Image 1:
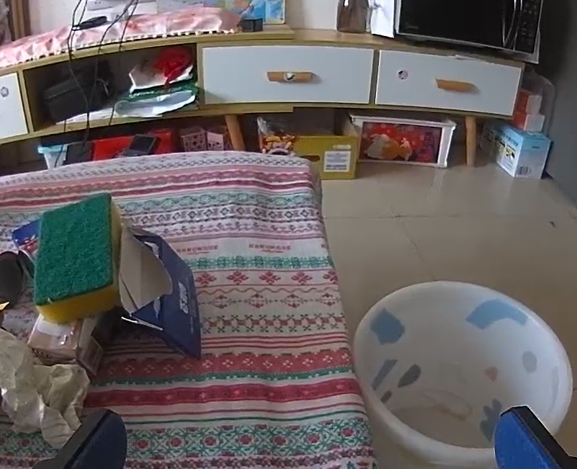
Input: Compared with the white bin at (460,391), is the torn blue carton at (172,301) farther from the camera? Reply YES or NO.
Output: NO
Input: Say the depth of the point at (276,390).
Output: 28.6 centimetres
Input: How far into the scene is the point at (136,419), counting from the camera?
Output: 25.6 centimetres
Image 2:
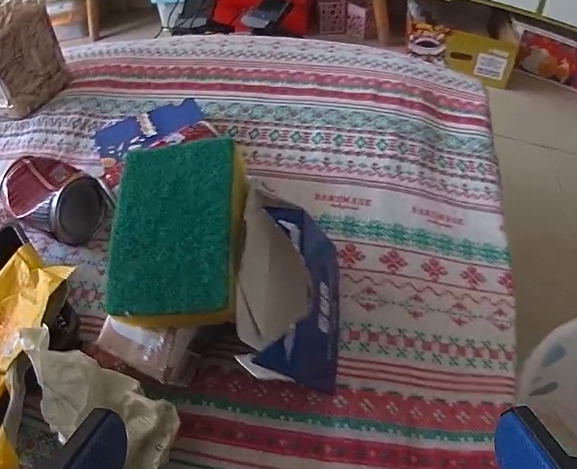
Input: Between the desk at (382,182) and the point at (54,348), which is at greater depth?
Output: the desk at (382,182)
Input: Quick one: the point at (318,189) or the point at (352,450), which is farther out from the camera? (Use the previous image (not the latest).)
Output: the point at (318,189)
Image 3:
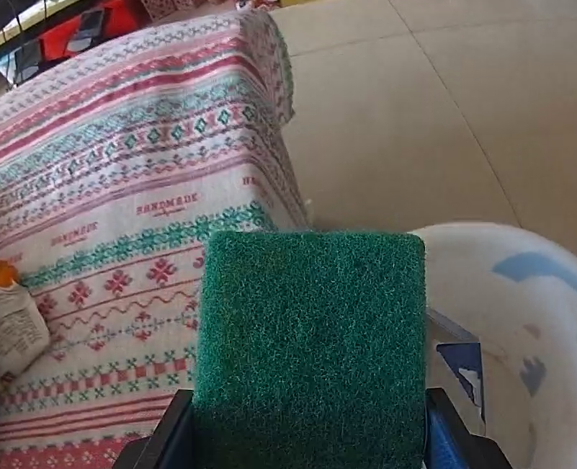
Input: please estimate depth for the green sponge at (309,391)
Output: 10.1 centimetres
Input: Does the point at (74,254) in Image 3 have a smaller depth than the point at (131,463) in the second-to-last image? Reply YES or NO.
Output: NO
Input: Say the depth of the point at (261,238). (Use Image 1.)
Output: 43.9 centimetres
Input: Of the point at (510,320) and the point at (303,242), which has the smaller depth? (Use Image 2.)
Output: the point at (303,242)
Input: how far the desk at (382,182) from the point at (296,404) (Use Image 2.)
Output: 17.6 centimetres
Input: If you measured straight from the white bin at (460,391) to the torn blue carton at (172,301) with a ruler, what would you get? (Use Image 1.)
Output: 33.0 centimetres
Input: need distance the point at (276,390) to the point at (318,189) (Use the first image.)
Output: 33.7 centimetres
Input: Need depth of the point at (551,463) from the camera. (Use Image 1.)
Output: 7.1 centimetres
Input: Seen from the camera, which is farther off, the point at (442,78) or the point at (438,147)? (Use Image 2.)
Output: the point at (442,78)
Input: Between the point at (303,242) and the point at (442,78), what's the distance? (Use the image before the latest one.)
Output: 31.1 centimetres
